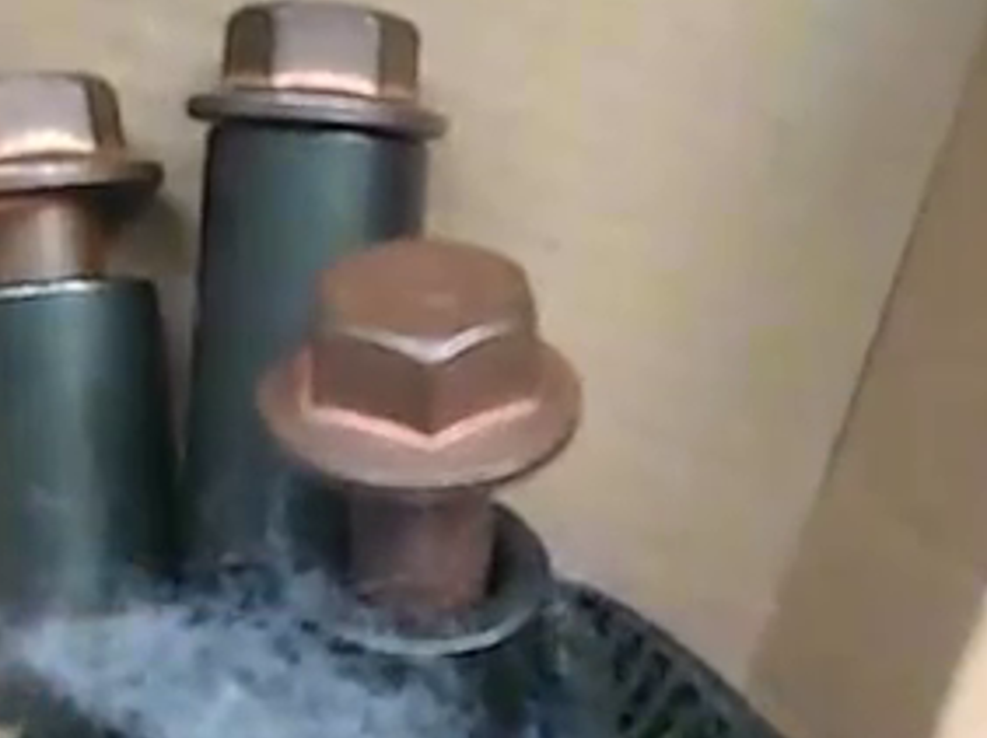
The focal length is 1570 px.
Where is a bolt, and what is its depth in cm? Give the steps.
Location: (22, 148)
Edges: (35, 75), (35, 281)
Span in the image = 281 - 75 = 206 px
True span ~ 1.6 cm
Distance = focal length * true span / span in the image = 1570 * 1.6 / 206 = 12.2 cm
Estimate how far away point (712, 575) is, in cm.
13.8
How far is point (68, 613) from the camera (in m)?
0.122
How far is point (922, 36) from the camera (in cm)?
13.6
